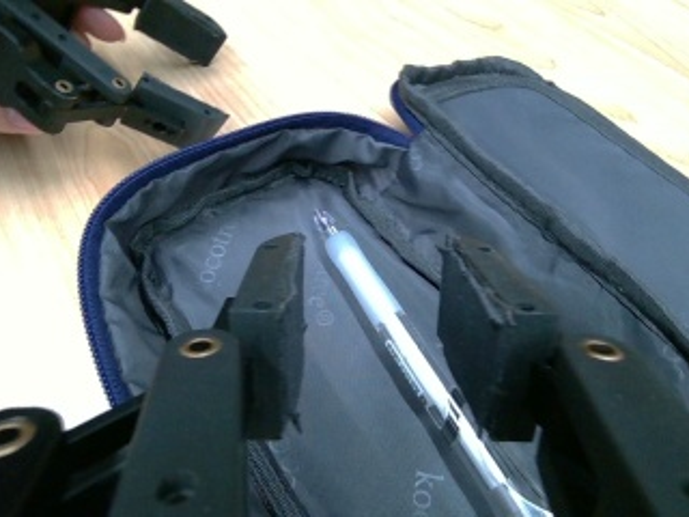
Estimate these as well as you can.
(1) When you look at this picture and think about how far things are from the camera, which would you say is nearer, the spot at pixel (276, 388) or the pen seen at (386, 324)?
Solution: the spot at pixel (276, 388)
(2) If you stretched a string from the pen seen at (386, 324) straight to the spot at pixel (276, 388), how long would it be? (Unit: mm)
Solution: It comes to 88 millimeters.
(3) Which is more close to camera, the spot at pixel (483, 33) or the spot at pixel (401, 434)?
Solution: The closer one is the spot at pixel (401, 434).
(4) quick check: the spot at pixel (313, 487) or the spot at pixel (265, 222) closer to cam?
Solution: That's the spot at pixel (313, 487).
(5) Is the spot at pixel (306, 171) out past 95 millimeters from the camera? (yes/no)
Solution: Yes.
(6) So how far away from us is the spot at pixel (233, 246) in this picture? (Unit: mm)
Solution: Maybe 175 millimeters.
